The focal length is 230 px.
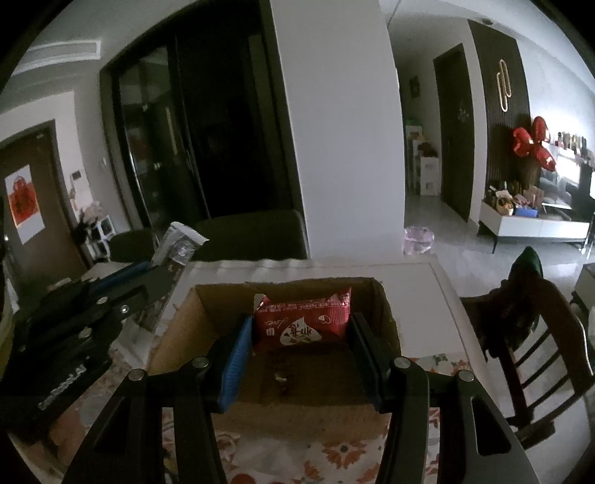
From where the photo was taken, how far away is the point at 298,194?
4.164ft

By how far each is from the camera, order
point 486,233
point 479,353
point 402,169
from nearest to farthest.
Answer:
point 479,353
point 402,169
point 486,233

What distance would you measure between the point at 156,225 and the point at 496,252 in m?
3.109

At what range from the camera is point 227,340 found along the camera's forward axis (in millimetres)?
86

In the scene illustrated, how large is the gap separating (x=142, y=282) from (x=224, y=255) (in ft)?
1.838

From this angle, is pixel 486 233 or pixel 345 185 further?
pixel 486 233

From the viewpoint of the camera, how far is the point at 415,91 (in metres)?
2.730

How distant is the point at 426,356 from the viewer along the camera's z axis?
11.42 inches

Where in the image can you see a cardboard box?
(391, 319)

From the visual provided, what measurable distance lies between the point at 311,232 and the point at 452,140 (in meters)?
2.385

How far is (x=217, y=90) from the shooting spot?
1112 mm

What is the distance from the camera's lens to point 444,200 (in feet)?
8.916

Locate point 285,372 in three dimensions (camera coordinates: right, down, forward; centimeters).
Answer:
(-2.2, 16.6, 30.0)

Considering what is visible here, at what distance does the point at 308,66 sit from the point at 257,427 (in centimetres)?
133.0

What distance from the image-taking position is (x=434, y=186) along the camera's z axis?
9.235 feet

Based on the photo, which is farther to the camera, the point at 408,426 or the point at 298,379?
the point at 298,379

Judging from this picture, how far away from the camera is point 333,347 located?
0.315 metres

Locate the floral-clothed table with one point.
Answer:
(334, 454)

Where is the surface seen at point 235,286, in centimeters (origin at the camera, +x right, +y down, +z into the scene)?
(-7.9, 3.7, 26.7)
